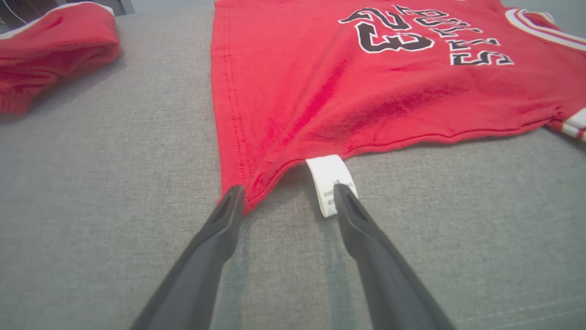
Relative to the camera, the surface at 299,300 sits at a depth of 0.109 m.
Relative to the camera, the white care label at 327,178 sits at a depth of 0.121 m.
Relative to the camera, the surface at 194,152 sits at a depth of 0.149 m.
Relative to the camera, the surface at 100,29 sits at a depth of 0.190 m.
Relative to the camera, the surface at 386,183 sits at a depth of 0.138 m.
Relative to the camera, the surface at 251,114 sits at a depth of 0.164 m.
